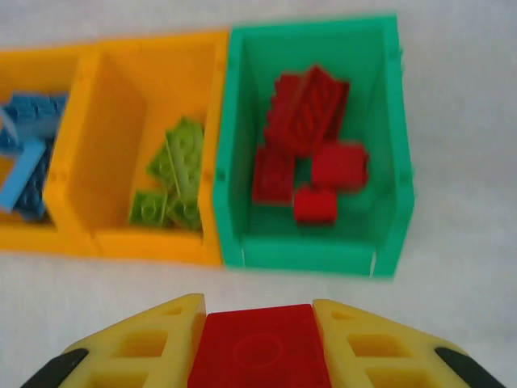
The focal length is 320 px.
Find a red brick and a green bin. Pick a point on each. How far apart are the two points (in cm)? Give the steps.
Red brick: at (257, 343), depth ≈ 6.8 cm
Green bin: at (401, 145), depth ≈ 19.5 cm
Gap in the image plane ≈ 11.0 cm
Depth gap = 19.5 - 6.8 = 12.7 cm
Straight-line distance = sqrt(gap in the image plane^2 + depth gap^2) = sqrt(11.0^2 + 12.7^2) = 16.8 cm
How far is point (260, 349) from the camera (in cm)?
6.9
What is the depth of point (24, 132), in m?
0.277
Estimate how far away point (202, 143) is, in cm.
26.8
